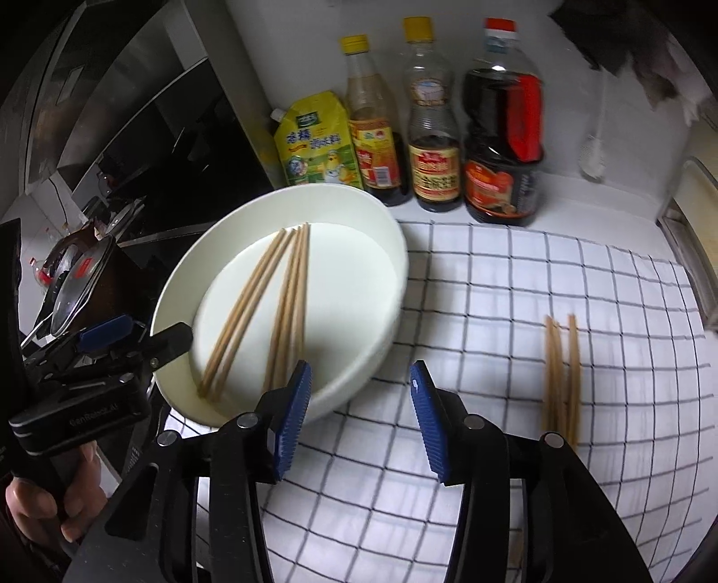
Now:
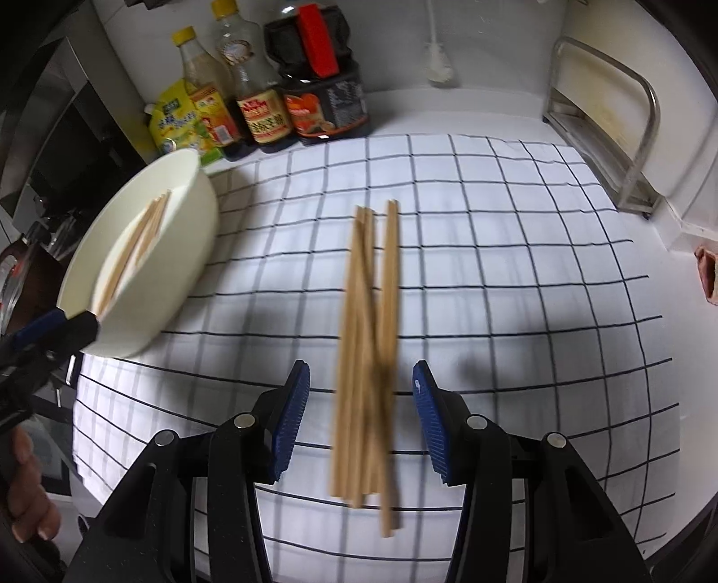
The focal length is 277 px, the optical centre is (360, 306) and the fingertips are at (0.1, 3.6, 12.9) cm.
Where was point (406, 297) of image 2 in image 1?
[583, 412]
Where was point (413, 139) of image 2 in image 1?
[582, 246]
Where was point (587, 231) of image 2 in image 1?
[686, 357]
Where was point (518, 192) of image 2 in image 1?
[650, 317]
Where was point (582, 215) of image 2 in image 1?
[685, 341]
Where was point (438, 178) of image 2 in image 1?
[602, 296]
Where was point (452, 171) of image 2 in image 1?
[611, 290]
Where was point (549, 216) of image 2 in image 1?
[667, 342]
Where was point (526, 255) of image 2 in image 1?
[651, 378]
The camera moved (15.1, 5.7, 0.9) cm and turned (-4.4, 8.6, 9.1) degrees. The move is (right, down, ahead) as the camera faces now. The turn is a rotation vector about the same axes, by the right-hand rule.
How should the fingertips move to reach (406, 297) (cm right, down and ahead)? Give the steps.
In image 1: (583, 412)
Lens distortion: too large to triangulate
Estimated depth ≈ 20.2 cm
Right of the camera = (x - centre x) · depth / focal length = (406 - 360) · 20.2 / 277 = 3.4 cm
Down from the camera = (y - centre y) · depth / focal length = (297 - 306) · 20.2 / 277 = -0.7 cm
From the fingertips = (right, down, depth) - fingertips = (3.4, -0.7, 20.2) - (0.1, 3.6, 12.9) = (3.3, -4.3, 7.3) cm
Would the fingertips close on that exact spot? no
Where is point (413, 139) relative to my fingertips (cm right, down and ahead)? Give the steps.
In image 1: (582, 246)
Lens distortion: too large to triangulate
Estimated depth ≈ 26.3 cm
Right of the camera ≈ 5.8 cm
Down from the camera ≈ -18.6 cm
From the fingertips = (right, down, depth) - fingertips = (5.8, -18.6, 26.3) - (0.1, 3.6, 12.9) = (5.7, -22.2, 13.4) cm
Would the fingertips close on that exact spot? no
